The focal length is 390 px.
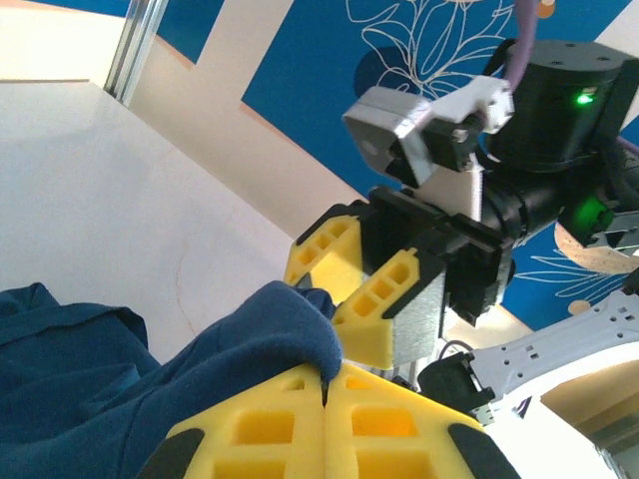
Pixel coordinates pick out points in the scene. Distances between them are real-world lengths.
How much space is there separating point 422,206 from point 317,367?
6.03 inches

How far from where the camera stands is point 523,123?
0.701ft

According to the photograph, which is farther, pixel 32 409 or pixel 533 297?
pixel 533 297

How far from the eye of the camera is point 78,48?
668 millimetres

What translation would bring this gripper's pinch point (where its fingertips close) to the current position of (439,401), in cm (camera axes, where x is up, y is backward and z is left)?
(-15.0, -35.0, -13.4)

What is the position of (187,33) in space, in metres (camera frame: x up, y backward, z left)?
(0.385, -0.730, 0.249)

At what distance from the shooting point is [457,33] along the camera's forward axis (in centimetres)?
60.4

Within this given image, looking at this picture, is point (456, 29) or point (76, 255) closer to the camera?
point (76, 255)

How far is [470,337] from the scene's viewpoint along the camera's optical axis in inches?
30.93

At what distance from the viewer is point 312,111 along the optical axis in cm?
71.4

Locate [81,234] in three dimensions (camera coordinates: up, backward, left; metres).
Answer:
(0.006, -0.471, 0.289)

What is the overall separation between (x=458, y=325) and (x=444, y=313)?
632 millimetres

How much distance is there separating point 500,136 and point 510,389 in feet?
1.026

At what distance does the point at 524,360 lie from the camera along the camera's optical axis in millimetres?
430

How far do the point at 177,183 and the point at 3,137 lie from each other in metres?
0.233

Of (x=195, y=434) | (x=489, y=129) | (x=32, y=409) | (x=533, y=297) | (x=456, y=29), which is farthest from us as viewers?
(x=533, y=297)

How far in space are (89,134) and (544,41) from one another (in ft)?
2.090

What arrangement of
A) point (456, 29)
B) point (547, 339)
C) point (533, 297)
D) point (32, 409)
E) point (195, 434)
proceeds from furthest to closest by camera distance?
point (533, 297) > point (456, 29) > point (547, 339) > point (32, 409) > point (195, 434)

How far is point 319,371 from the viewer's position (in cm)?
8.4

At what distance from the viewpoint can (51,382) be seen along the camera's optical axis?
0.977 ft

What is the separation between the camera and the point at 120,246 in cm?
49.0

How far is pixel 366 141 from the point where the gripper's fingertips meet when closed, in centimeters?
13.5

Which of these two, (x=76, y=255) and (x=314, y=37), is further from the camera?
(x=314, y=37)

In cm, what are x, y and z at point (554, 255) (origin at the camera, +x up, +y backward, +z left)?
(-3.0, -68.2, -41.1)

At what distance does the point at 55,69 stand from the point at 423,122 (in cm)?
73.3

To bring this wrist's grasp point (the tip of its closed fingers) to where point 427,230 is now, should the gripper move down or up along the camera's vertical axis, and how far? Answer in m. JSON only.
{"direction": "up", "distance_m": 0.039}

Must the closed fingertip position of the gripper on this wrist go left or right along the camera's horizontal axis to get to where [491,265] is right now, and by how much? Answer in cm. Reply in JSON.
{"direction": "right", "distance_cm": 8.3}
